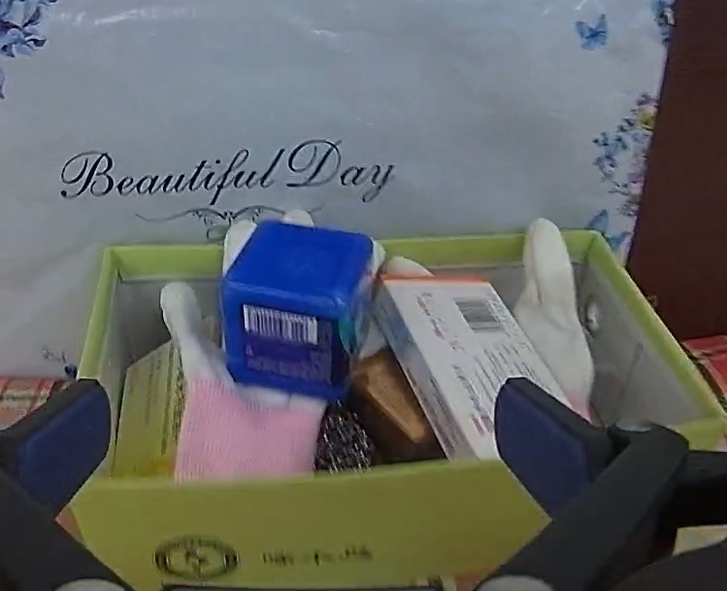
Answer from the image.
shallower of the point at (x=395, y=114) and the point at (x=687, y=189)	The point at (x=395, y=114)
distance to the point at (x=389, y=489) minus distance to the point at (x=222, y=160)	-9 cm
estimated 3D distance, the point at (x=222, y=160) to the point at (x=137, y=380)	12 cm
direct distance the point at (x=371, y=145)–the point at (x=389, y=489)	18 cm
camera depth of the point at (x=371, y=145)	36 cm
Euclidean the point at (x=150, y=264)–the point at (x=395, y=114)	15 cm
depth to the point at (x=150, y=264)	38 cm
